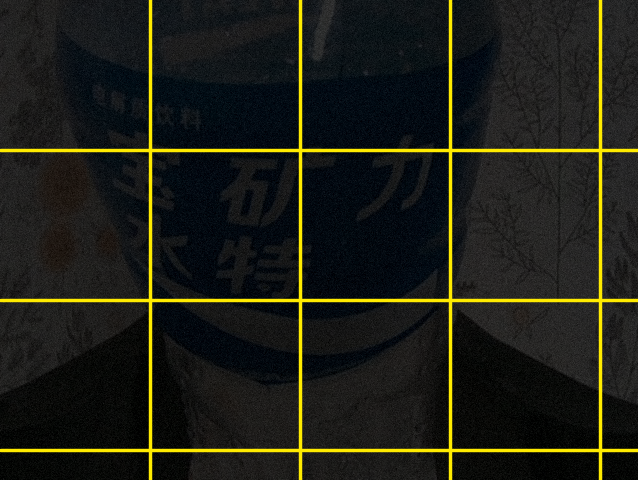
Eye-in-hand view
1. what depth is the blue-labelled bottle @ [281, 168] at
2.4 inches
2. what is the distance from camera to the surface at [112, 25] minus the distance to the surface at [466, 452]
-1.3 inches
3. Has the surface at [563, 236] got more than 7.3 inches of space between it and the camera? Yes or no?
Yes
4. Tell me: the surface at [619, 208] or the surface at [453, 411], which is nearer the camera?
The surface at [453, 411]
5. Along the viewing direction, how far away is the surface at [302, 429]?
3.6 inches
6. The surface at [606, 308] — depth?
11.1 inches
